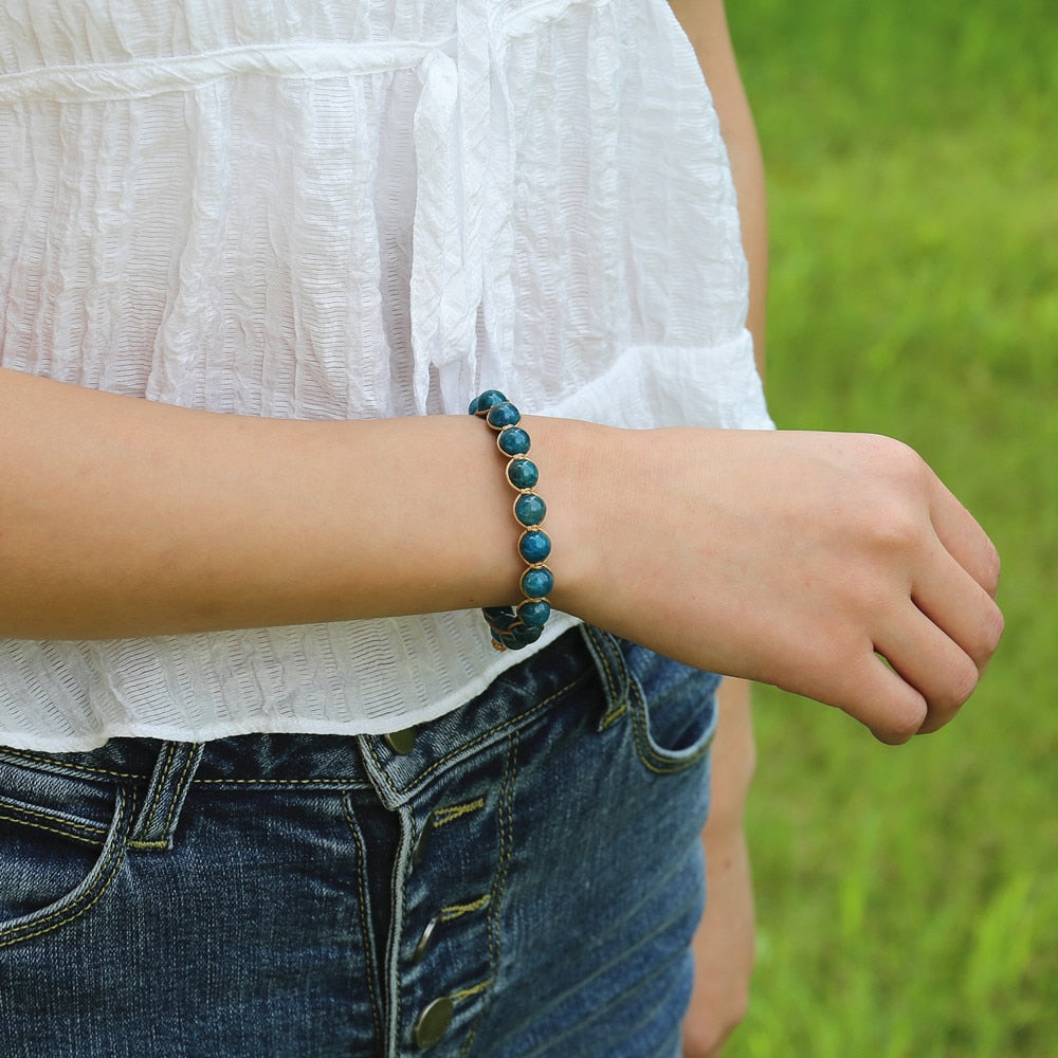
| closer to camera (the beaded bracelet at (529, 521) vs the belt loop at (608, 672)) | The beaded bracelet |
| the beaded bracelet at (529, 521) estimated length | 0.066 m |
